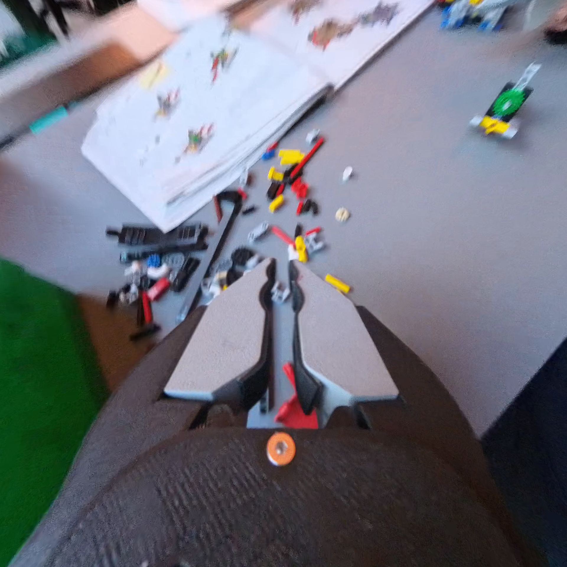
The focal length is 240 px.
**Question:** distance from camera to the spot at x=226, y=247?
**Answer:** 9 in, roughly.

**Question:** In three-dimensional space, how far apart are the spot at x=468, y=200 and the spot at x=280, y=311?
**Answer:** roughly 8 in

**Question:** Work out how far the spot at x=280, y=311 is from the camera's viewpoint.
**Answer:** About 8 in.

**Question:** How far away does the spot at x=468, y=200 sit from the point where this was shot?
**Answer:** Approximately 9 in.

